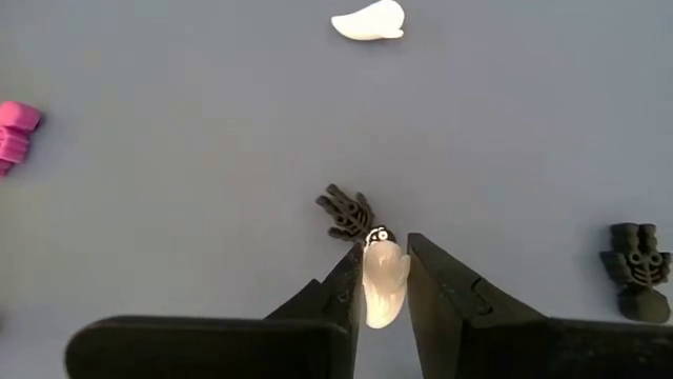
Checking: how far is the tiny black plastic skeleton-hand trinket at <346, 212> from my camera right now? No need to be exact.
5 inches.

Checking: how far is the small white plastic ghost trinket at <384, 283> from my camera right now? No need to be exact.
4 inches.

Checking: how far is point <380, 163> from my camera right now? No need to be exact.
6 inches.

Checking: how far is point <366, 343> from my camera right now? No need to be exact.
5 inches.

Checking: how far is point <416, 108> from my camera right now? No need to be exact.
6 inches.

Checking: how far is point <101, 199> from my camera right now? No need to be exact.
6 inches.

